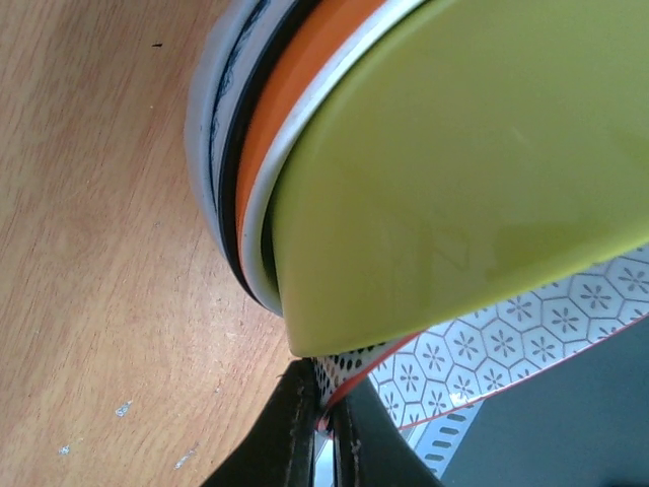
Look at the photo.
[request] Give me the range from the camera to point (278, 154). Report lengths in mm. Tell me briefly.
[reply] I'd estimate 79 mm.
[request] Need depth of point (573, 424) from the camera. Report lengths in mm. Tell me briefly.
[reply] It's about 353 mm away.
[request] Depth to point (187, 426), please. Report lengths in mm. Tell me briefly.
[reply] Roughly 202 mm from the viewpoint.
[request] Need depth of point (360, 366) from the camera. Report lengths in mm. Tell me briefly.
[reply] 72 mm.
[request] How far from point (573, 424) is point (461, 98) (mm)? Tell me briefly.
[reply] It comes to 403 mm.
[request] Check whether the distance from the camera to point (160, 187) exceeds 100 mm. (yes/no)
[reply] yes
